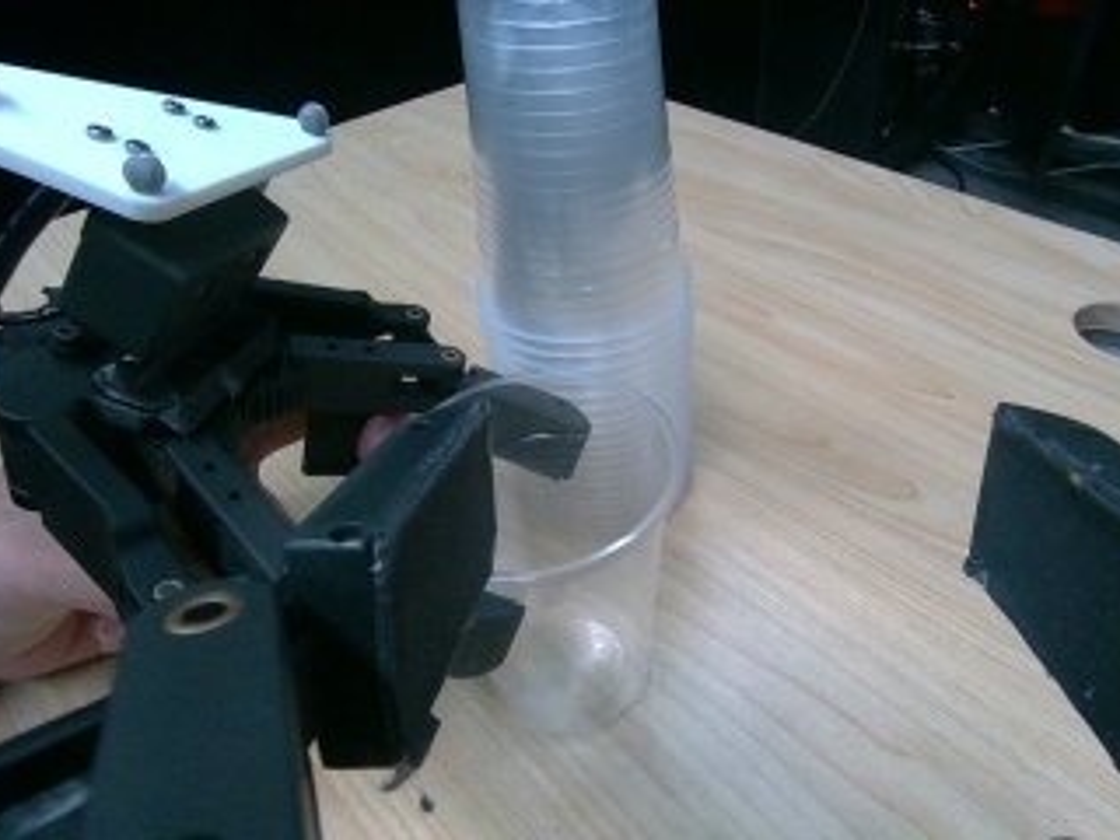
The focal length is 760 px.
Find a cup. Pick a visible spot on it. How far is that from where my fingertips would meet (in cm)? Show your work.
Where the fingertips would meet: pixel (720, 463), depth: about 11.2 cm
Cup: pixel (582, 684), depth: about 20.6 cm
Forward = object depth - fingertip depth = 20.6 - 11.2 = 9.4 cm
Right of the fingertips: about -3.0 cm
Down from the fingertips: about 6.5 cm
Straight-line distance = sqrt(forward^2 + right^2 + down^2) = sqrt(9.4^2 + (-3.0)^2 + 6.5^2) = 11.8 cm
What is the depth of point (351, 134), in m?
0.575
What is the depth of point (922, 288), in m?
0.405
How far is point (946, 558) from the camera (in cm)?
27.5
